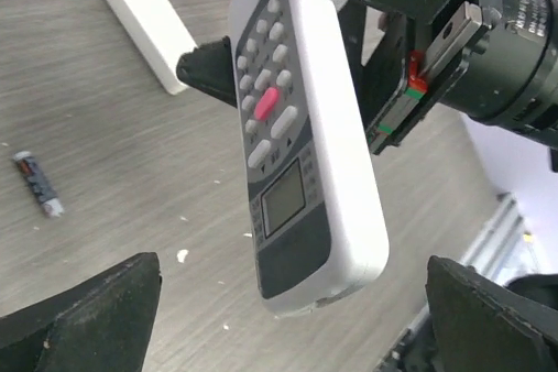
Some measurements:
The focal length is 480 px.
In the pointing direction, the distance still to close between the jaws and the slim white bar @ (x=129, y=10) is ten inches.
With respect to the gripper tips, the lateral displacement of the slim white bar @ (x=129, y=10) is five inches to the left.
The range from the camera to the remote control @ (x=307, y=143) is five inches.
